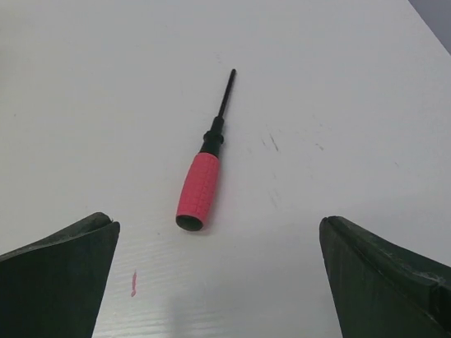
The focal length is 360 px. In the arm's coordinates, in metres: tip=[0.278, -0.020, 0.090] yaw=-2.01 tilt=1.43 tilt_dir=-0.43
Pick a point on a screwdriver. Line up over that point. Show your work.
Screwdriver: pixel (200, 187)
Spot straight below the gripper: (227, 283)
Error right in the image: about -0.018 m
Error up in the image: about 0.060 m
Image right, in the arm's axes = (cos(yaw), sin(yaw)) = (cos(-2.01), sin(-2.01)) = (-0.425, -0.905)
Image up, in the arm's axes = (-sin(yaw), cos(yaw)) = (0.905, -0.425)
Move = error right * image right + error up * image up = -0.018 * (-0.425, -0.905) + 0.060 * (0.905, -0.425) = (0.062, -0.009) m
Target = tip + move = (0.278, -0.020) + (0.062, -0.009) = (0.340, -0.029) m
Distance to move = sqrt(0.062^2 + (-0.009)^2) = 0.063 m
Lined up before the move (within 0.02 m)? 0.063 >= 0.02, so no
